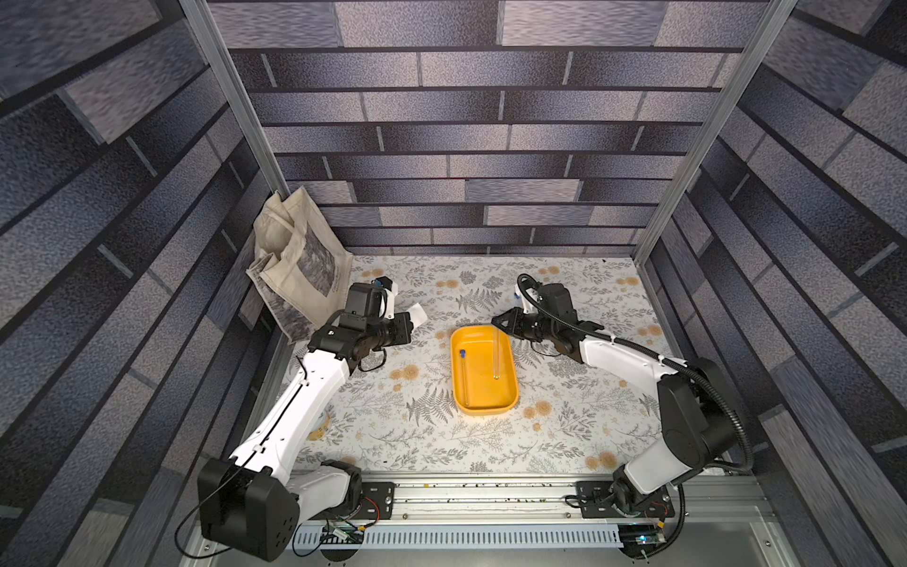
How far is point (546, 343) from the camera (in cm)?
101.3
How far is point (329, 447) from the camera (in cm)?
83.0
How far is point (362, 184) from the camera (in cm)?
105.2
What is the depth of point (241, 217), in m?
0.877
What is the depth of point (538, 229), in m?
1.205
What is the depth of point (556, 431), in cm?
85.4
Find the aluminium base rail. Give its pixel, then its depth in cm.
(449, 503), 76.7 cm
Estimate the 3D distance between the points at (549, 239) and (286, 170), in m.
0.875
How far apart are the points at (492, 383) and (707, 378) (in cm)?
53.0
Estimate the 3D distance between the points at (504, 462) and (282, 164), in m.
1.004
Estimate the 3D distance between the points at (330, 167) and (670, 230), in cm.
107.8
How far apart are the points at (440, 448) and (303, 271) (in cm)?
58.3
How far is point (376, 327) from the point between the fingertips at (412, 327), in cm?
16.3
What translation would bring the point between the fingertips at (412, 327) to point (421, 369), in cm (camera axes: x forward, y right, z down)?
15.0, 0.5, 13.5
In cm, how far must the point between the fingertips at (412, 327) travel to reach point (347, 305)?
23.2
